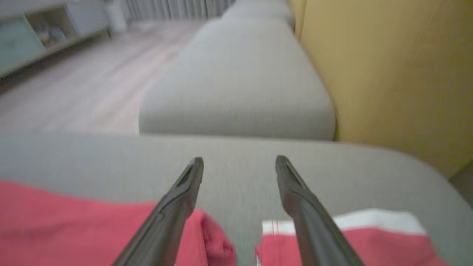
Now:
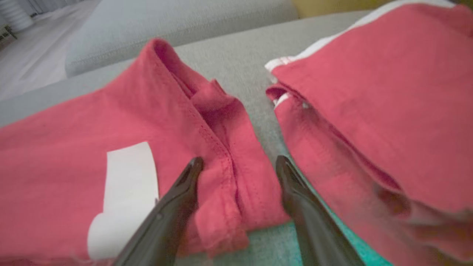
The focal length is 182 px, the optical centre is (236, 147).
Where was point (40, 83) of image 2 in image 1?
[117, 85]
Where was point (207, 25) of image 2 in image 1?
[253, 115]
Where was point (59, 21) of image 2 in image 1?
[148, 34]
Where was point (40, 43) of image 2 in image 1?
[127, 48]
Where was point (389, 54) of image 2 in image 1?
out of view
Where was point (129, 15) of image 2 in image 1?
[198, 87]
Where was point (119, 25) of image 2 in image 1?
[188, 94]
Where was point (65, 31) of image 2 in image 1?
[150, 44]
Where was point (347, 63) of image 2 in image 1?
out of view
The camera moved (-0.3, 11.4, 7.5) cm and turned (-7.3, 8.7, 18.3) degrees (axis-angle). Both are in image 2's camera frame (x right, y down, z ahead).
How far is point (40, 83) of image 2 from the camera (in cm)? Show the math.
Match in image 1: (117, 85)
Lens distortion: too large to triangulate
Depth by eye ~ 106.3 cm
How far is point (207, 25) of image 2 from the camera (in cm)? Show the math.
Match in image 1: (253, 115)
Lens distortion: small
Corrected for the turn = (253, 115) rotated by (7.3, -8.7, -18.3) degrees = (211, 91)
Parallax in y = 91 - 25 = 66 px
Pixels from centre = 91 - 147 = -56 px
Depth = (focal length * move down - pixels from centre * move ahead) / parallax = (182 * 11.4 - (-56) * 7.5) / 66 = (2074.8 - (-420)) / 66 = 2494.8 / 66 = 37.8 cm
